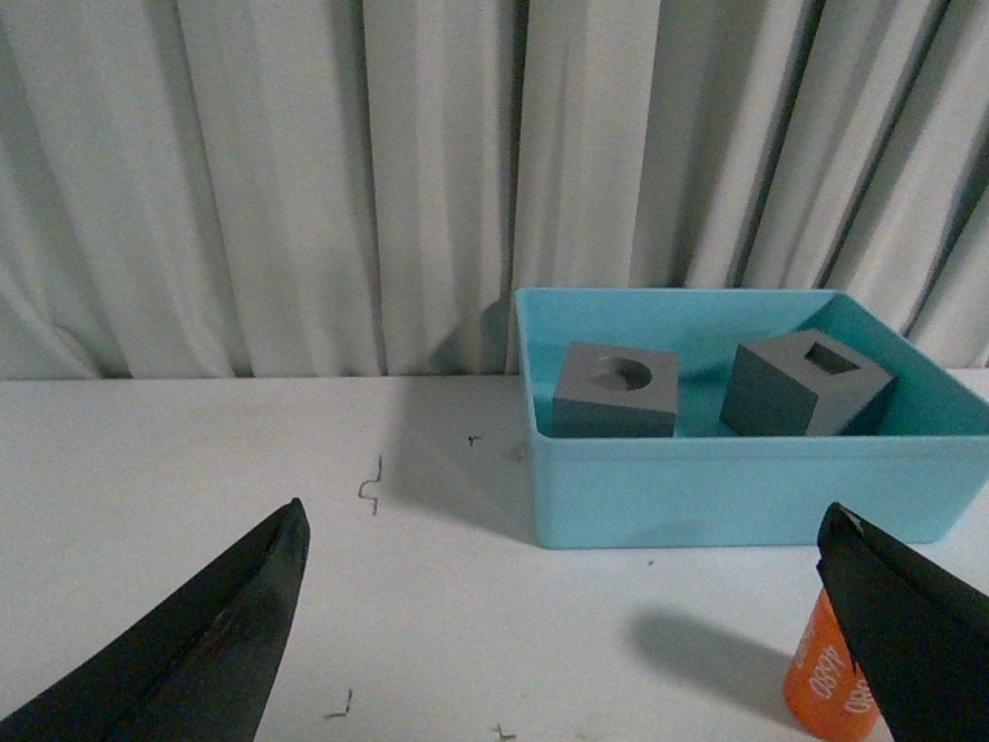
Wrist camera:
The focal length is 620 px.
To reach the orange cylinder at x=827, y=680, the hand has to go right.
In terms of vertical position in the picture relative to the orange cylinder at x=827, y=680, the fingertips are further up.
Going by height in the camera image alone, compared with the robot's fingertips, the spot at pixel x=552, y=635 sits lower.
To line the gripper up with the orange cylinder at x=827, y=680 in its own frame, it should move 0.159 m right and 0.215 m down.
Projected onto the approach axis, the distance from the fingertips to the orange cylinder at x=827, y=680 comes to 0.112 m.
